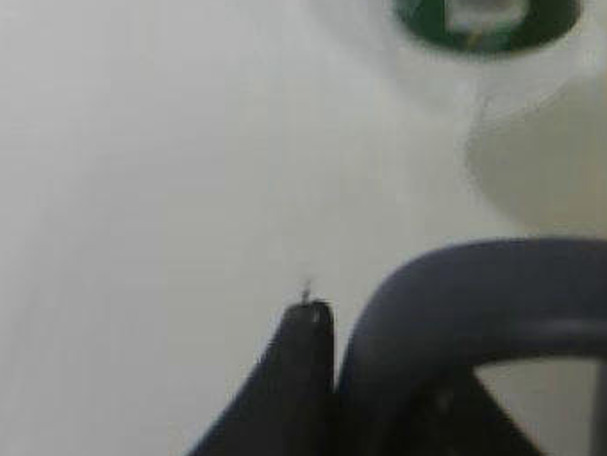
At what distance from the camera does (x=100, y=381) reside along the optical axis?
0.218 metres

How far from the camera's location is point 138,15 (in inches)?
13.10

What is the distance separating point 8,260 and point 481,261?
18.4 centimetres

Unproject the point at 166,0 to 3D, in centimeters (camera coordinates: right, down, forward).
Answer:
(-5.3, -8.8, 33.7)

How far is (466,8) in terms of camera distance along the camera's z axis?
0.762 ft

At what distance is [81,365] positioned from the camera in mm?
222

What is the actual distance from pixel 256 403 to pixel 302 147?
0.179 m

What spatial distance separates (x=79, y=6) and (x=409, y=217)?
17.7 cm

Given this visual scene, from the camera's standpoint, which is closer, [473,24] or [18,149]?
[473,24]

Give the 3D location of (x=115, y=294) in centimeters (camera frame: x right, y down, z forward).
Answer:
(-4.9, 1.7, 23.7)

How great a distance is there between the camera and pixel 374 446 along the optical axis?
96 millimetres

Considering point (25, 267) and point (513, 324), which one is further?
point (25, 267)

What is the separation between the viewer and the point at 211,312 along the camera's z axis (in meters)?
0.228

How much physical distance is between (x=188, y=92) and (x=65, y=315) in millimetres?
93

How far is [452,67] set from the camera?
25.0cm

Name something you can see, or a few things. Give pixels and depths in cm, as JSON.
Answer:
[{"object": "handle", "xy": [484, 290], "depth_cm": 9.5}]

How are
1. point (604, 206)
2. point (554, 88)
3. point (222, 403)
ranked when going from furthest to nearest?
point (554, 88) > point (604, 206) > point (222, 403)

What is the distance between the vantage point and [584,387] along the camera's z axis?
19.8 centimetres
